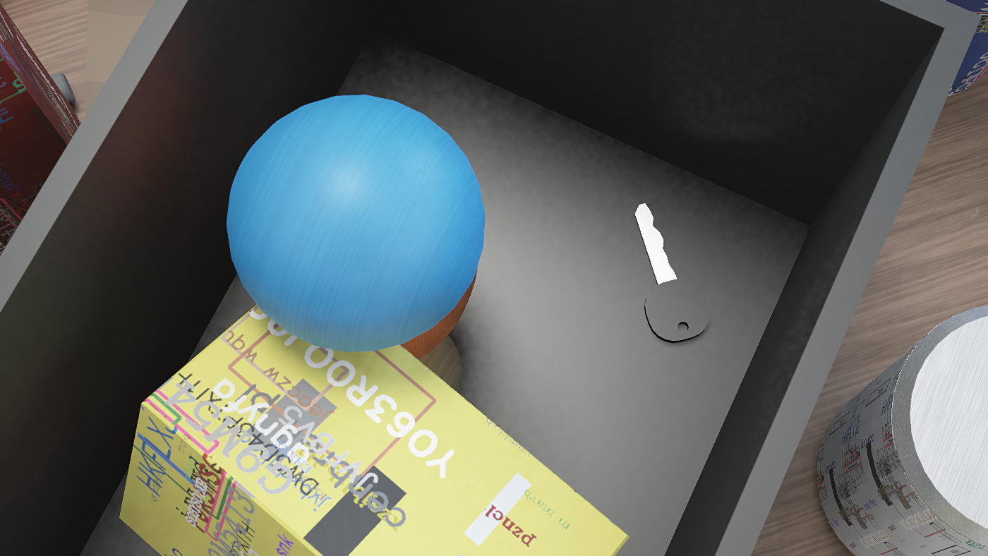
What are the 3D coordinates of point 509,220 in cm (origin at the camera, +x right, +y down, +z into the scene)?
(0.6, -2.2, 54.9)

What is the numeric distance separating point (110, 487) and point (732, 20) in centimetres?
26.6

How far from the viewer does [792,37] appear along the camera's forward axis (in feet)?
1.409

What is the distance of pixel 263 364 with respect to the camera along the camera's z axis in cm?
39.9

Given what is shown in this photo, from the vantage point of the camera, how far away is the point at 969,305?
545 millimetres

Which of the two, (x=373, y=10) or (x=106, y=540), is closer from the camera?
(x=106, y=540)

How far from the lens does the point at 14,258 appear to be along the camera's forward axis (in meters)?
0.370

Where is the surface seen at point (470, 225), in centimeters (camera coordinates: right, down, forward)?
(-0.6, -1.4, 37.6)

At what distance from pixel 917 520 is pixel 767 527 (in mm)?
94

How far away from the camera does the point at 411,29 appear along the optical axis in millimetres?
553

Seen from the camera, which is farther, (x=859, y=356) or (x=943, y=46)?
(x=859, y=356)

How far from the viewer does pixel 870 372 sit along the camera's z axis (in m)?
0.538

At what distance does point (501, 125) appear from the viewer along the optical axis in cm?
56.0

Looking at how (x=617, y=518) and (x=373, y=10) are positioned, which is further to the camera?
(x=373, y=10)

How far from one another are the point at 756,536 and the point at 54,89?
0.300 meters

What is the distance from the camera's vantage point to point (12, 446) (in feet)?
1.350

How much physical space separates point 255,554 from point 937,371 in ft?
0.661
